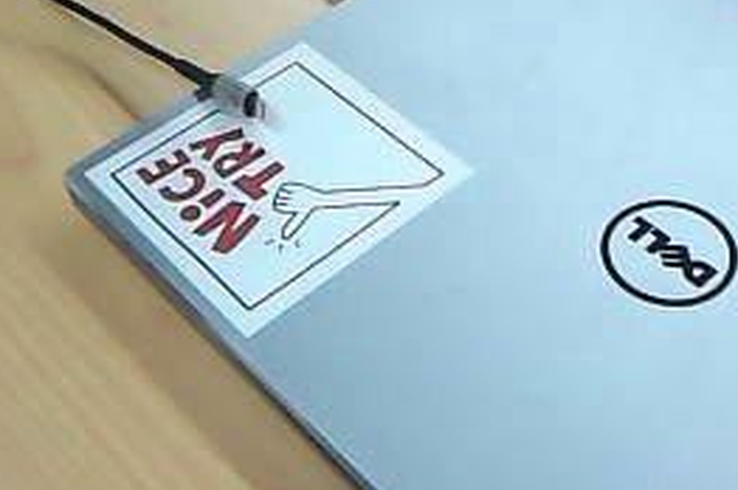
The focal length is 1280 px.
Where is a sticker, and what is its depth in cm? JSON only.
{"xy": [257, 206], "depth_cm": 40.1}
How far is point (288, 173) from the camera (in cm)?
41.1
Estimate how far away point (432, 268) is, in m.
0.38
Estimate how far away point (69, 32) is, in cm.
49.9
